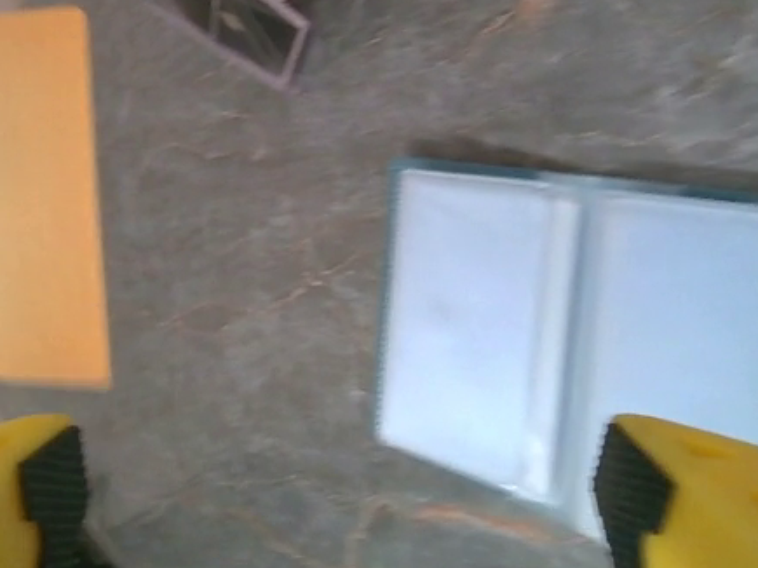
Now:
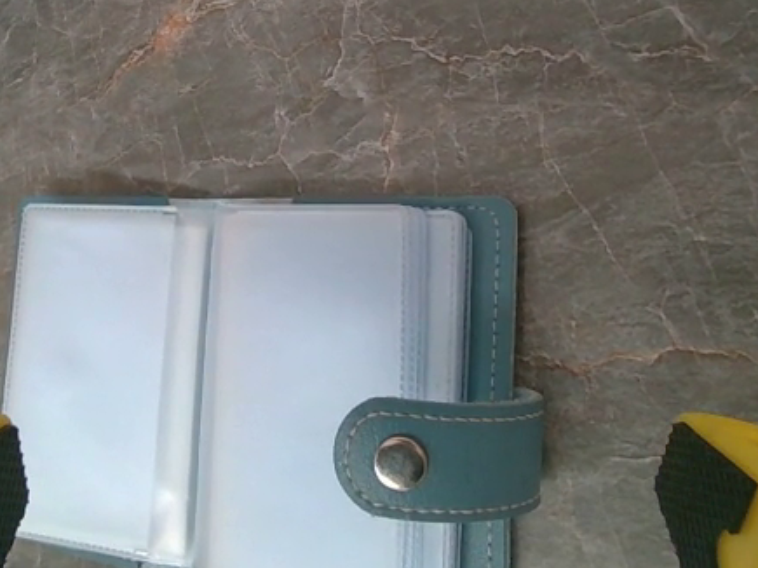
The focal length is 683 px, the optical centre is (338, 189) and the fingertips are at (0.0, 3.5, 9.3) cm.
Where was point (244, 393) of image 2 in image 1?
[619, 369]
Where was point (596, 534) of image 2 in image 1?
out of view
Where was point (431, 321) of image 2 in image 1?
out of view
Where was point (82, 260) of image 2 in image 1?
[454, 224]
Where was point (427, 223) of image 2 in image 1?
out of view
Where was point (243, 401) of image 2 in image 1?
[618, 376]
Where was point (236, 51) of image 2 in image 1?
[614, 22]
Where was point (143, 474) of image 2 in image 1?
[513, 420]
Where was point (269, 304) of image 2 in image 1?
[652, 291]
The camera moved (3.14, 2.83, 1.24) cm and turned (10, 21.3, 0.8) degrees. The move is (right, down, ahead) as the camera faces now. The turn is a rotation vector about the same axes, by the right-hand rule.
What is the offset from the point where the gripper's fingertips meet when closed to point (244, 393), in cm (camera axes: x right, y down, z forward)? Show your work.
In image 1: (619, 369)
Lens distortion: small
Corrected for the turn = (619, 369) rotated by (-10, -21.3, -0.8) degrees = (362, 483)
Parallax in x = 362 - 244 = 118 px
Pixels from centre = 362 - 338 = 24 px
Depth = (focal length × move right - pixels from centre × move ahead) / parallax = (683 × 3.14 - 24 × 1.24) / 118 = (2144.62 - 29.76) / 118 = 2114.86 / 118 = 17.9 cm
Right of the camera = (x - centre x) × depth / focal length = (244 - 338) × 17.9 / 683 = -2.5 cm
Down from the camera = (y - centre y) × depth / focal length = (393 - 189) × 17.9 / 683 = 5.3 cm
Offset = (right, down, depth) - fingertips = (-2.5, 5.3, 17.9) - (0.0, 3.5, 9.3) = (-2.5, 1.8, 8.6) cm
Between the fingers? no
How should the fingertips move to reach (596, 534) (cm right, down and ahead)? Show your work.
In image 1: out of view, so can't triangulate
Depth ≈ 14.0 cm
Right of the camera = (x - centre x) × depth / focal length = (596 - 338) × 14.0 / 683 = 5.3 cm
Down from the camera = (y - centre y) × depth / focal length = (534 - 189) × 14.0 / 683 = 7.1 cm
Offset = (right, down, depth) - fingertips = (5.3, 7.1, 14.0) - (0.0, 3.5, 9.3) = (5.3, 3.6, 4.7) cm
Between the fingers? no
